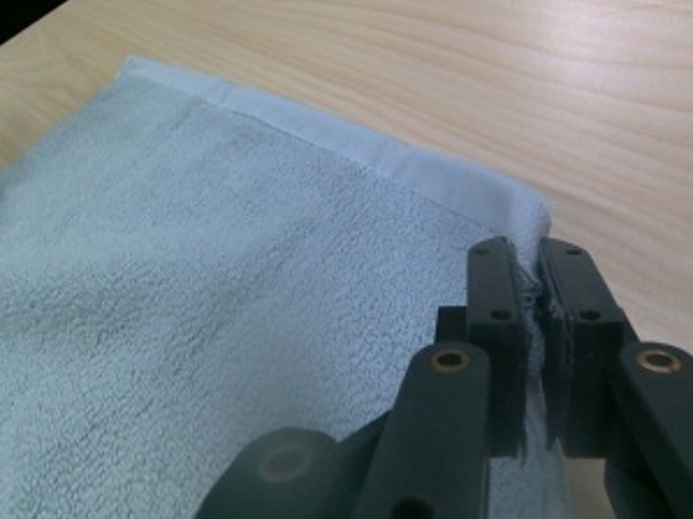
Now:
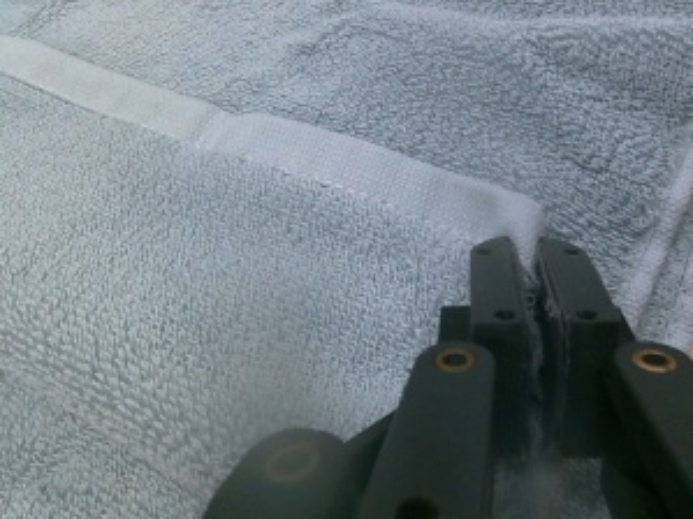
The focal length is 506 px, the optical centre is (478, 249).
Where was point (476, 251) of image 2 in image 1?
moved
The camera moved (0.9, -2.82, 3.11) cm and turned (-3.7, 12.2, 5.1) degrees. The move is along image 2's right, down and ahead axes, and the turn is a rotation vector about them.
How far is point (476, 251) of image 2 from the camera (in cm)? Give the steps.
Match in image 1: it moved, so can't triangulate
Estimated depth ≈ 9.8 cm
